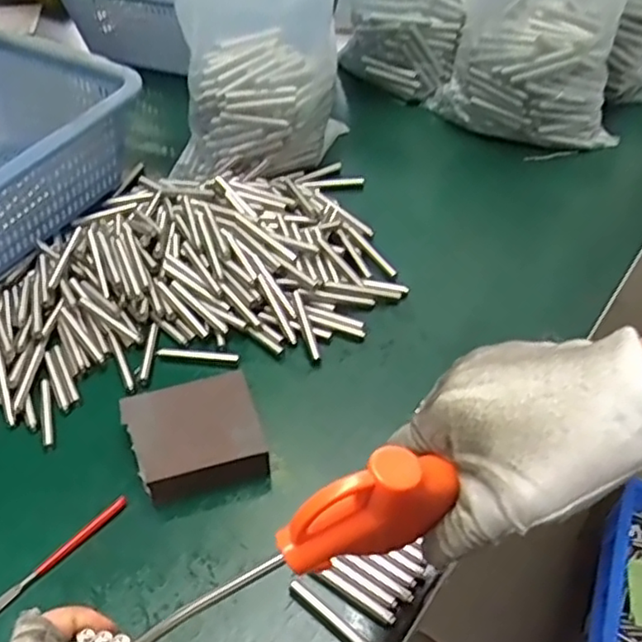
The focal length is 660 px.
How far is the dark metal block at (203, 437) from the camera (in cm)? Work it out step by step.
Edges: (133, 453), (259, 420)
True size ~ 8.2 cm
Size in the image = sqrt((259 - 133)**2 + (453 - 420)**2) = 130 px
Depth = focal length * true size / size in the image = 660 * 8.2 / 130 = 41.6 cm
